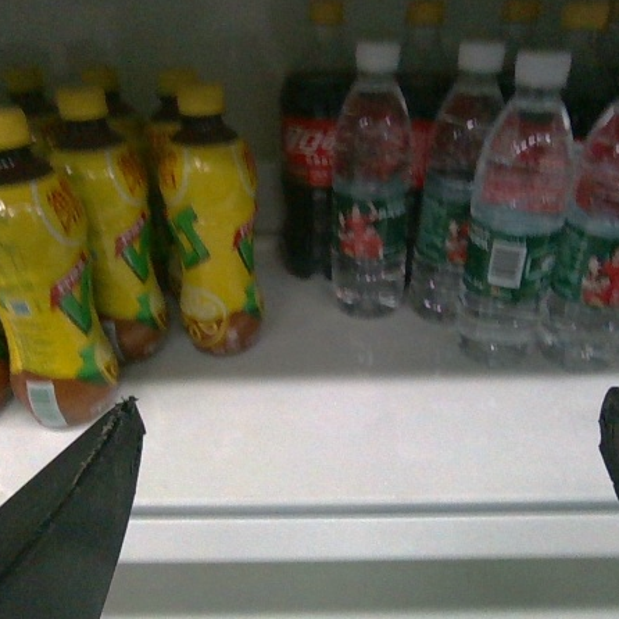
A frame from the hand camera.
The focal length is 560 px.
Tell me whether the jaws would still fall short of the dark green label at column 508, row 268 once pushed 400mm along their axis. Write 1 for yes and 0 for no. 0
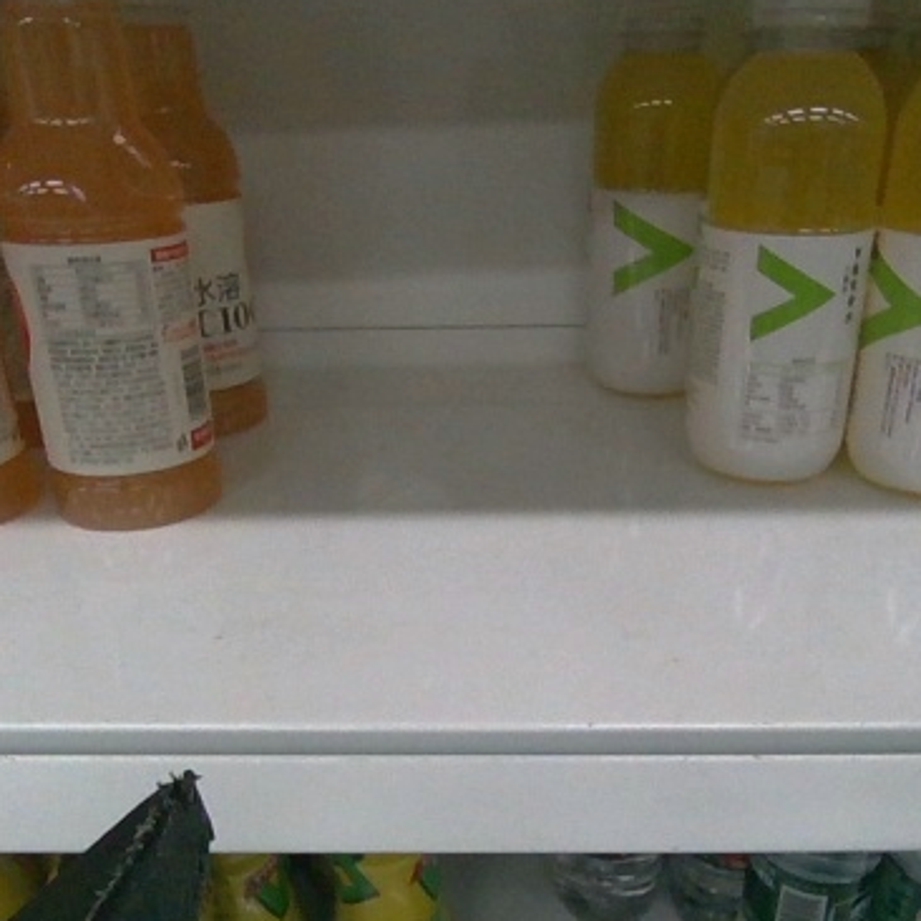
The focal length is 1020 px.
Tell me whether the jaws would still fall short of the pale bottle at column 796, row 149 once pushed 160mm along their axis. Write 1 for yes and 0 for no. 1
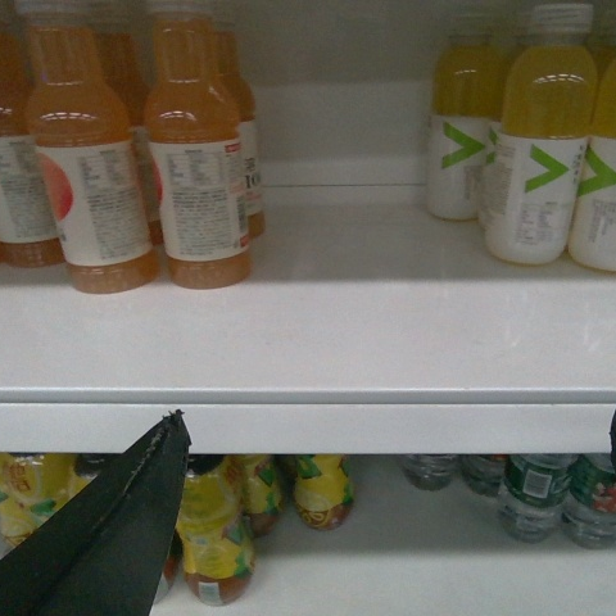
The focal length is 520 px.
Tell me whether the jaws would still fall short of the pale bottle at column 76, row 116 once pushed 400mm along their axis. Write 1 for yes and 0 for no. 0
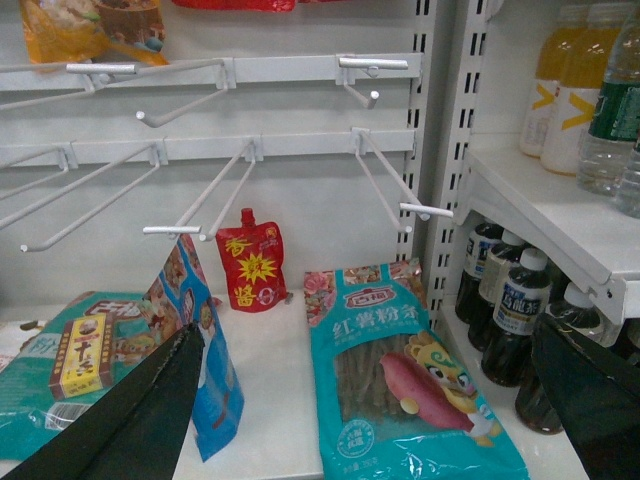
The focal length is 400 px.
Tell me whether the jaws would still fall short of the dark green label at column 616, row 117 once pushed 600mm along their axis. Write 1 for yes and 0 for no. 0
